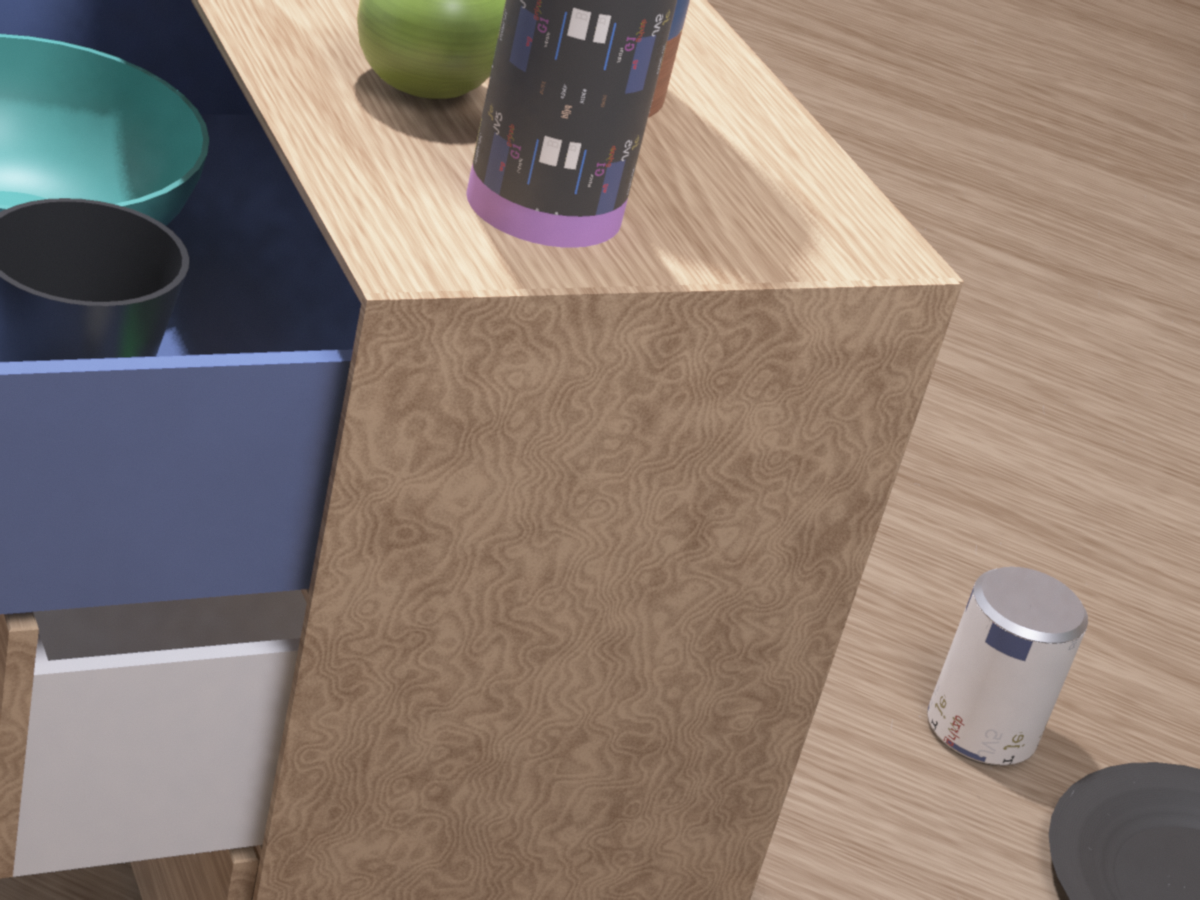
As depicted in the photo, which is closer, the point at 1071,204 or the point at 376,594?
the point at 376,594

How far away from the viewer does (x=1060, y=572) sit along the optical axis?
67.37 inches

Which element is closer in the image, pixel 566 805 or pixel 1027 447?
pixel 566 805

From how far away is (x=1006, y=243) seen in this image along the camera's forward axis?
2132 mm

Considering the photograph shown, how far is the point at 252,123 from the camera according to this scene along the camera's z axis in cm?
134.4

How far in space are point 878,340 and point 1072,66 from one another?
1562 millimetres

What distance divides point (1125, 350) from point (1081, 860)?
68.5 centimetres

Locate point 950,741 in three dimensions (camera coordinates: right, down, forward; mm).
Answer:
(224, 186, 1509)

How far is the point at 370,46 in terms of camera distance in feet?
3.456

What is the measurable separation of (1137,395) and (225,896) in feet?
3.532

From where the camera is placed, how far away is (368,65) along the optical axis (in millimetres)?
1095

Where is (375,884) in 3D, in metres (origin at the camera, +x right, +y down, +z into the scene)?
(-0.107, 0.207, 1.128)

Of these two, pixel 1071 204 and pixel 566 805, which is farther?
pixel 1071 204

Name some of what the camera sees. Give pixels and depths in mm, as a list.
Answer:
- can (1007, 665): 1463 mm

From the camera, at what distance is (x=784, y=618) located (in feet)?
3.697

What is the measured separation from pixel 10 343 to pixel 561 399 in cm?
24.9

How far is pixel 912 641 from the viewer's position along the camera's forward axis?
1.603m

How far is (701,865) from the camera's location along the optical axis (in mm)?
1216
